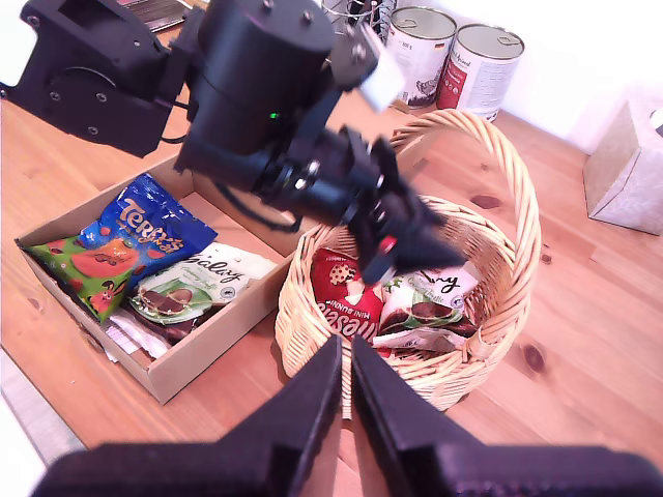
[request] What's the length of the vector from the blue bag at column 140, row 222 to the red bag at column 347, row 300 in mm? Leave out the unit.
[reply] 233
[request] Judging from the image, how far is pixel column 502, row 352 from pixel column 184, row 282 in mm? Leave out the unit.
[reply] 298
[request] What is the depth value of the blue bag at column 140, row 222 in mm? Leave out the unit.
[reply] 485
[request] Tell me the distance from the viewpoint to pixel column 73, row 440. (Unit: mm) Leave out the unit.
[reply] 390
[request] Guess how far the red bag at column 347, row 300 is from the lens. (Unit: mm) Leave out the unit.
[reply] 427
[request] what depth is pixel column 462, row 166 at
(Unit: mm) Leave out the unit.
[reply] 676
